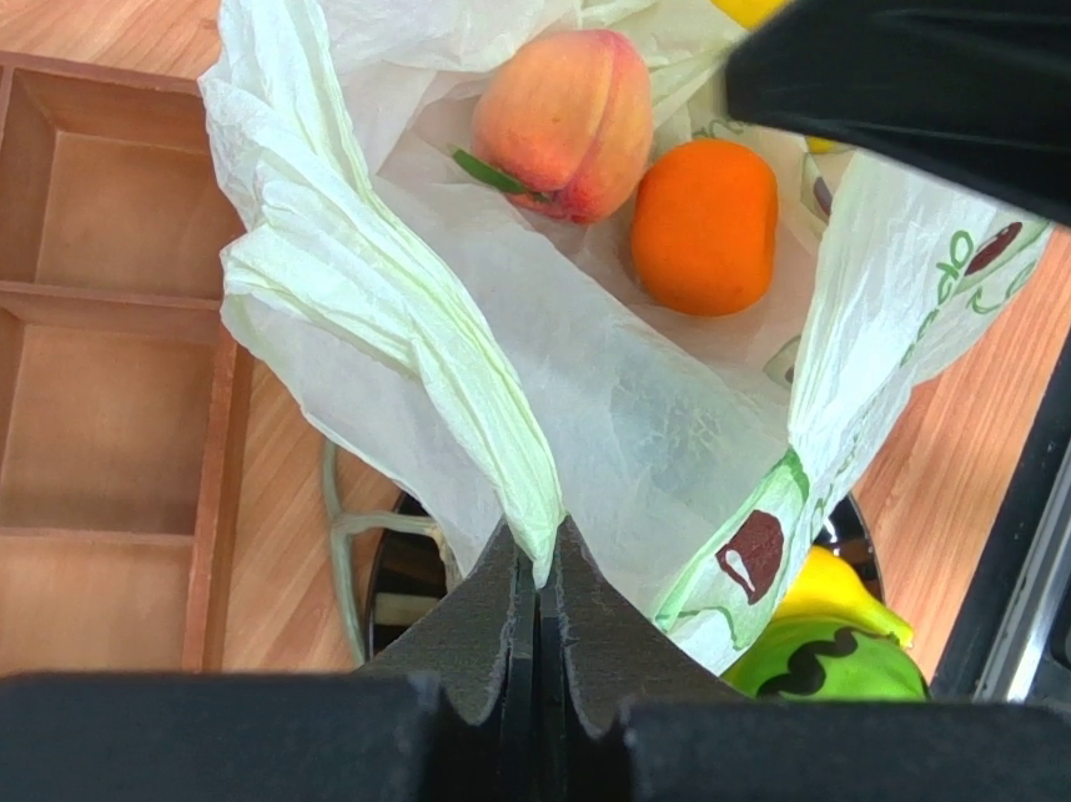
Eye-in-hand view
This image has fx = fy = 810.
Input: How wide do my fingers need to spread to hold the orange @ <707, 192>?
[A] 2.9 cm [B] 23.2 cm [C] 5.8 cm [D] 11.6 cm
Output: C
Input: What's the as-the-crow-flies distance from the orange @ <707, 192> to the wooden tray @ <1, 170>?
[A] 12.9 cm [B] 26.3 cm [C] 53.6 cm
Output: B
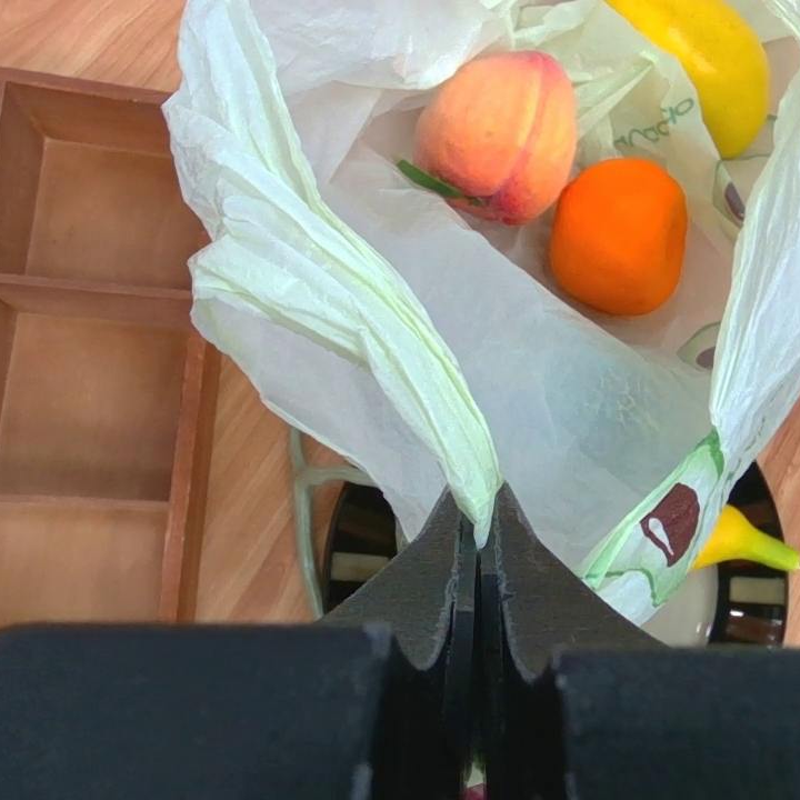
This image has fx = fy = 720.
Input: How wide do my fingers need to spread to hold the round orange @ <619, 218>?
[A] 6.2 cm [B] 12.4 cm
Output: A
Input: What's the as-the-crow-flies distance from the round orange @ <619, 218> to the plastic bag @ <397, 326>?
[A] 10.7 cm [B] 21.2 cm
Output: B
